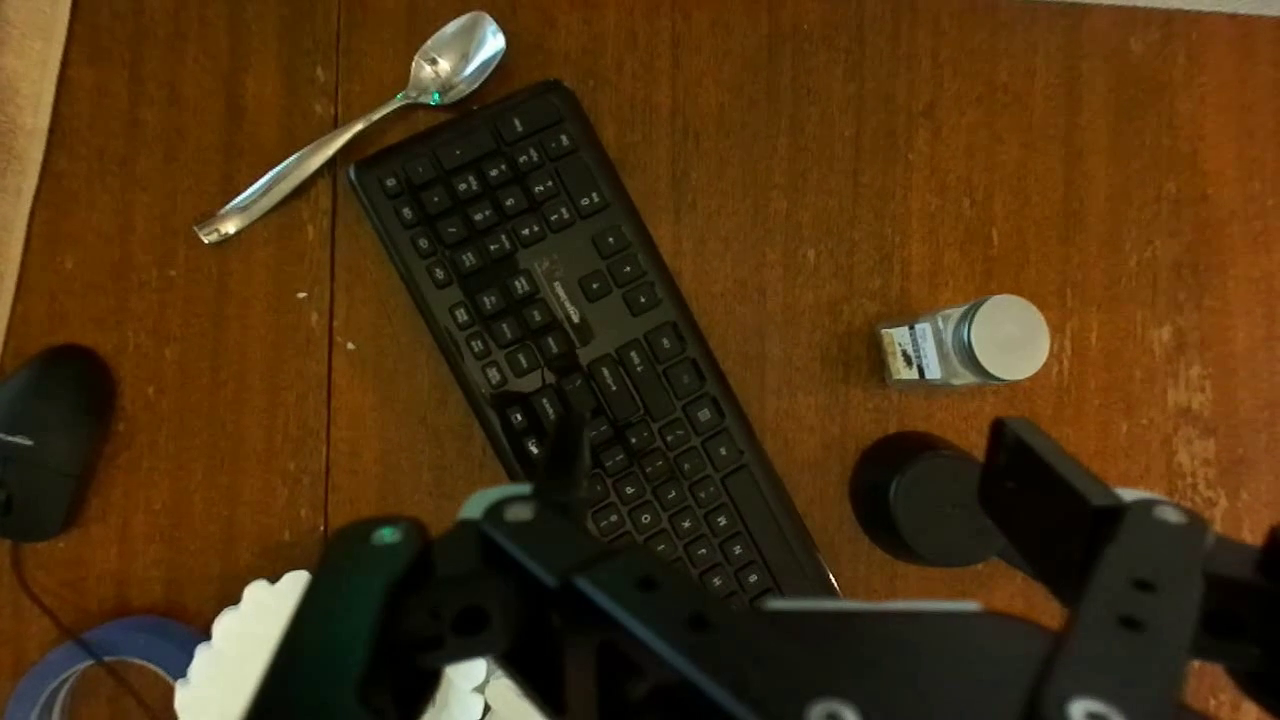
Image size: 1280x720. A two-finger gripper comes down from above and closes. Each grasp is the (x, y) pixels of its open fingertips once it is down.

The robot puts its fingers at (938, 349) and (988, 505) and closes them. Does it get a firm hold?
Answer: No

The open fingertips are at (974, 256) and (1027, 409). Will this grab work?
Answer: Yes

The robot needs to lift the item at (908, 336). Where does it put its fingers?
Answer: [[966, 281], [982, 404]]

